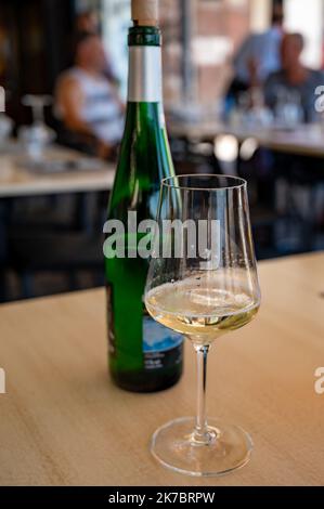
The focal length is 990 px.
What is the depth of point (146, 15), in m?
0.82
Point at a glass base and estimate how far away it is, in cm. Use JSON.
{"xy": [198, 451], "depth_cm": 79.0}
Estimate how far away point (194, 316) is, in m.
0.75
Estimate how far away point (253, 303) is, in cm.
76.5
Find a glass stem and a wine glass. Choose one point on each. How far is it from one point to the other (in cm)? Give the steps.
Glass stem: pixel (202, 395), depth: about 78.4 cm
Wine glass: pixel (202, 303), depth: about 76.8 cm
Gap in the image plane: about 7.4 cm
Depth gap = 78.4 - 76.8 = 1.6 cm
Distance = sqrt(gap in the image plane^2 + depth gap^2) = sqrt(7.4^2 + 1.6^2) = 7.6 cm
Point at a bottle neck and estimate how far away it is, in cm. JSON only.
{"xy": [144, 66], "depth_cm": 83.1}
